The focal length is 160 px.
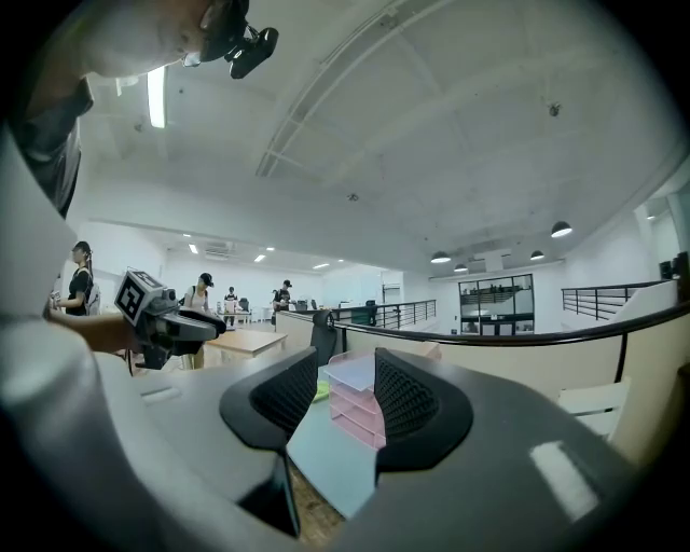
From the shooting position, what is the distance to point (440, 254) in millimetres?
3881

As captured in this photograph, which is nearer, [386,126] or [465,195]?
[386,126]

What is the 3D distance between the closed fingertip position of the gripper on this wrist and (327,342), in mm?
1300

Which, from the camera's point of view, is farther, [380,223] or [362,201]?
[380,223]

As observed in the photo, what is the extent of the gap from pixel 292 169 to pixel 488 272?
6918 millimetres

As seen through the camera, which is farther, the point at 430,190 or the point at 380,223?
the point at 380,223

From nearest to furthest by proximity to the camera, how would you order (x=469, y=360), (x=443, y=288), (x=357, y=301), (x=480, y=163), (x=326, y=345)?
(x=469, y=360) < (x=326, y=345) < (x=480, y=163) < (x=357, y=301) < (x=443, y=288)

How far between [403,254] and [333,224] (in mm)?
2799

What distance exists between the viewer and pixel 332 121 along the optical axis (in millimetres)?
1844

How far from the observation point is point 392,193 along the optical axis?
3.520 m

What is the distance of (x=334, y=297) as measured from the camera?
19.764 feet

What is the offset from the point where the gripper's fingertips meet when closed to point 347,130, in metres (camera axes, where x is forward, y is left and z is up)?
(1.909, -0.030, 2.147)

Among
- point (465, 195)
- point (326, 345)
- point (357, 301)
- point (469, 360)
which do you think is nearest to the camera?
point (469, 360)

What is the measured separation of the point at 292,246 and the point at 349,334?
222.0 cm

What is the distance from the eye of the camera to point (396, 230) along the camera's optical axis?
4.957 m

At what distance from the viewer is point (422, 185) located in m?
3.192

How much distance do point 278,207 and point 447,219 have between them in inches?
179.34

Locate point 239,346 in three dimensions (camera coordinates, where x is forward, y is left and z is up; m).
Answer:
(1.386, 1.072, -0.774)

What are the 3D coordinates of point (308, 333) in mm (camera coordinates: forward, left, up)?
(1774, 428, -732)

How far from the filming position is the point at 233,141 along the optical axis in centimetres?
179.8

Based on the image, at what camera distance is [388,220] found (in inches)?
183.20

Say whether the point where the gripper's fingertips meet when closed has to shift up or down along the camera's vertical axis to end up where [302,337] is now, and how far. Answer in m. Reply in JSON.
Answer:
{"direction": "down", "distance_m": 0.788}

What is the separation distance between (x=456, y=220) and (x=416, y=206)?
153.6 cm

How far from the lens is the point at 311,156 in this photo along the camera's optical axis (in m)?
2.471

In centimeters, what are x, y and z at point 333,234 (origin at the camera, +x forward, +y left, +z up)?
(358.1, 27.9, 79.5)

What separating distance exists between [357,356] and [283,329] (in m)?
2.069

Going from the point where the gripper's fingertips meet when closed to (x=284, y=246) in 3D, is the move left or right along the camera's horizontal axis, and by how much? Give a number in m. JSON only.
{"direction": "left", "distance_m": 1.142}
